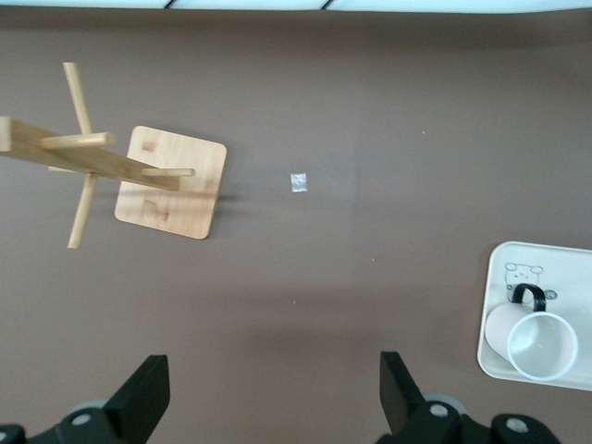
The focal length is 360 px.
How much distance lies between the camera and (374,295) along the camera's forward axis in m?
0.583

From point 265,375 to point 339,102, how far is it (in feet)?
1.525

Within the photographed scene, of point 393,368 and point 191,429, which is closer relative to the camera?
point 393,368

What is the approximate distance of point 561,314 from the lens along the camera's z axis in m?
0.571

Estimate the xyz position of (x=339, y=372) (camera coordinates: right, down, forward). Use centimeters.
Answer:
(6.7, 24.0, 58.5)

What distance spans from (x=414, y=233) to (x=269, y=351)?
0.306 meters

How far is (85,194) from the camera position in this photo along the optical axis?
0.366 metres

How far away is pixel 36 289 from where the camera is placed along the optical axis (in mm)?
609

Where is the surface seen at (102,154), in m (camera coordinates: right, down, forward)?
(-0.199, -0.072, 0.360)

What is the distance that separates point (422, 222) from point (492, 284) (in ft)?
0.493

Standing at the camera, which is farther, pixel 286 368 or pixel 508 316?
pixel 286 368

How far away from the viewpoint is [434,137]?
57.8cm

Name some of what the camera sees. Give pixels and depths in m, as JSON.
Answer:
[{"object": "tiny pale scrap", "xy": [298, 182], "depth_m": 0.588}, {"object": "table", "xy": [370, 102], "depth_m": 0.582}, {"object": "cup", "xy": [536, 339], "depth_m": 0.571}, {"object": "tray", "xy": [493, 278], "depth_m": 0.573}]

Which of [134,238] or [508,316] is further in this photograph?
[134,238]

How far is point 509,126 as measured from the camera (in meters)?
0.572

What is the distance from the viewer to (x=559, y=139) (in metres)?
0.569

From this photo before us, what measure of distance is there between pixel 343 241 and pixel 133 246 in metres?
0.352

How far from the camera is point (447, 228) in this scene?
57.8 centimetres
